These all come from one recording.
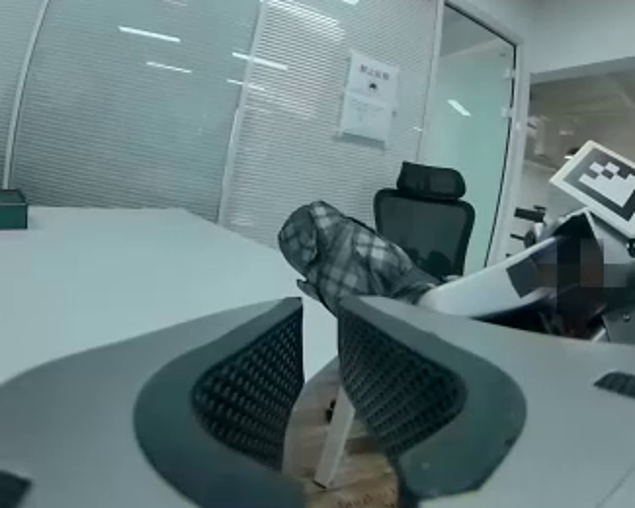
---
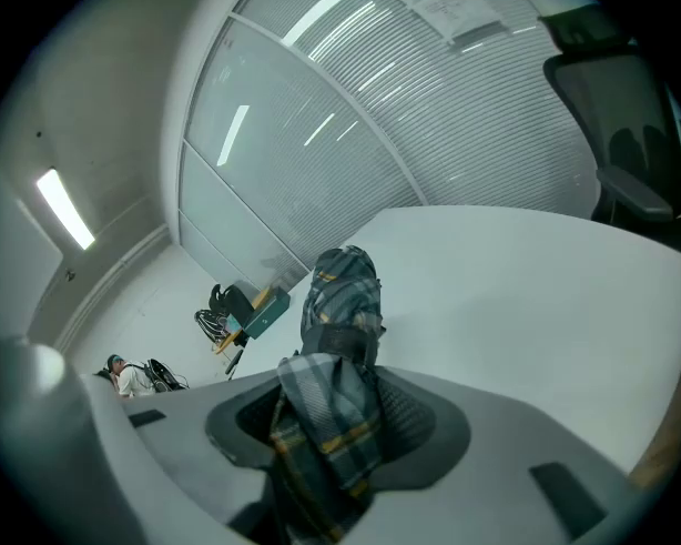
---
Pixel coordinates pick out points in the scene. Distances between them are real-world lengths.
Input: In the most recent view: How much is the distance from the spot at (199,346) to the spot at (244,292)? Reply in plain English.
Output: It's about 1.18 m.
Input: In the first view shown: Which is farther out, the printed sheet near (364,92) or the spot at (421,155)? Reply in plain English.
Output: That would be the spot at (421,155).
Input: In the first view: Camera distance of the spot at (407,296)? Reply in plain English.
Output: Somewhere near 0.19 m.
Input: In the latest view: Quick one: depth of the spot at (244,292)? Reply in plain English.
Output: Depth: 2.28 m.
